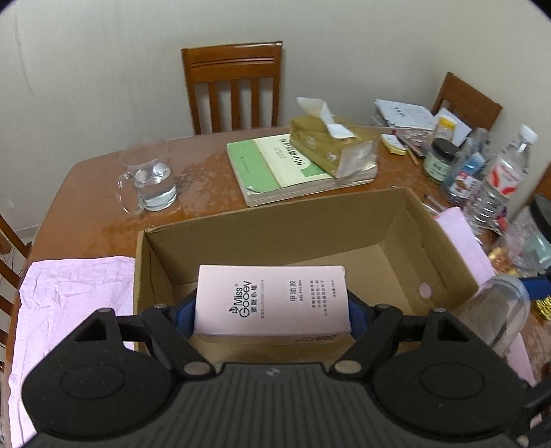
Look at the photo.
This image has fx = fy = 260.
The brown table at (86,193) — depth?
39.7 centimeters
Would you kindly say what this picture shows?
It shows a black gripper holding a pale, rounded object over an open cardboard box on a cluttered wooden table.
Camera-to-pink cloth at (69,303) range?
25.2 centimeters
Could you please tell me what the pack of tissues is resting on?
The pack of tissues is resting on a book with a green and white cover.
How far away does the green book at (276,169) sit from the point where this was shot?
40.6 centimeters
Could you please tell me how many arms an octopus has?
An octopus has eight arms.
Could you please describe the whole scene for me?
A wooden table stands against a plain light wall, with wooden chairs around it. An open cardboard box sits on the table, with a glass mug, a book, a pack of tissues, and several bottles and jars nearby. In the foreground, a black gripper holds a pale object with a small printed label, and pinkish cloths lie on both sides of the box.
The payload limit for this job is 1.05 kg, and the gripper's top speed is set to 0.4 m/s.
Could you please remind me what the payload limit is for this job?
The payload limit for this job is 1.05 kg.
